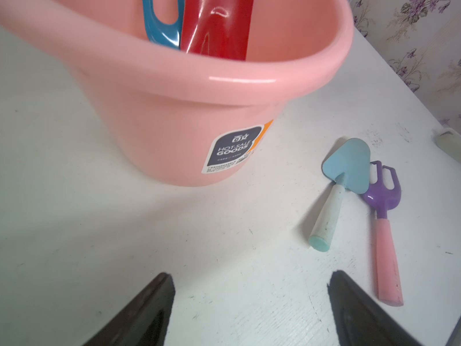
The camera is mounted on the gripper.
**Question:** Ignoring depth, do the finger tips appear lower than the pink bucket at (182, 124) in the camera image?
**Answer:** Yes.

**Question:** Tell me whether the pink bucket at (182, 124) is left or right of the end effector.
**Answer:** Easy: left.

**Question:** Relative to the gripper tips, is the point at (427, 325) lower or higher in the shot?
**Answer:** In the shot, the point at (427, 325) appears lower than the gripper tips.

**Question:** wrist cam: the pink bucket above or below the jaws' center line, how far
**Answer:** Moving 0.059 metres up aligns it.

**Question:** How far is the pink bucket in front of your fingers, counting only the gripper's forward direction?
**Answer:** Roughly 0.051 metres.

